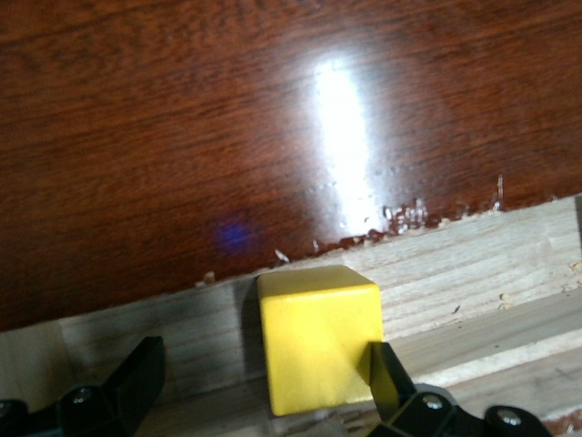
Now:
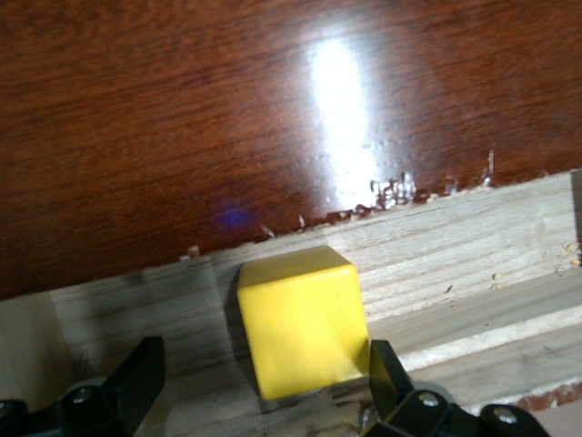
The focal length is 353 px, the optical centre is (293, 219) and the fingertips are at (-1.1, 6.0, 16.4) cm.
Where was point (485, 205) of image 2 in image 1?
[490, 225]
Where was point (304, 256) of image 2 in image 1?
[324, 273]
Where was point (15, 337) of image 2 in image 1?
[23, 363]
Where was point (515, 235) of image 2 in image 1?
[521, 255]
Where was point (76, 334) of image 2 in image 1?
[83, 358]
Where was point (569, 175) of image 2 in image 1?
[574, 196]
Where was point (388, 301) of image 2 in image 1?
[396, 322]
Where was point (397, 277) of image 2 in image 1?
[405, 297]
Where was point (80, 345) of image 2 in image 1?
[87, 369]
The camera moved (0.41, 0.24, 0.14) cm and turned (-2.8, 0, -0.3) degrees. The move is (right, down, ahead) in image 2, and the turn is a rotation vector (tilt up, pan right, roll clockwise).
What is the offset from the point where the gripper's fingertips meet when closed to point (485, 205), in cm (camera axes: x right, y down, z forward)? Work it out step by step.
Match in image 1: (490, 225)
Lens distortion: small
With the camera's turn undone = (490, 225) rotated by (2.8, 0, 0.3) degrees = (490, 209)
Parallax in x = 490 - 485 = 5 px, too small to triangulate
Depth by eye ≈ 20.0 cm
Right of the camera = (x - centre x) · depth / focal length = (485 - 293) · 20.0 / 353 = 10.9 cm
Down from the camera = (y - centre y) · depth / focal length = (205 - 219) · 20.0 / 353 = -0.8 cm
Offset = (right, down, depth) - fingertips = (10.9, -0.8, 20.0) - (-1.1, 6.0, 16.4) = (12.0, -6.8, 3.6) cm
Is that point where the fingertips would close? no
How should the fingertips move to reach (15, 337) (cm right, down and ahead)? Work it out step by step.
Match in image 1: (23, 363)
Lens distortion: small, but the point shifts too little to triangulate reliably
Depth by eye ≈ 14.8 cm
Right of the camera ≈ -11.8 cm
Down from the camera ≈ 5.0 cm
Offset = (right, down, depth) - fingertips = (-11.8, 5.0, 14.8) - (-1.1, 6.0, 16.4) = (-10.7, -1.0, -1.6) cm
Is that point where the fingertips would close? no
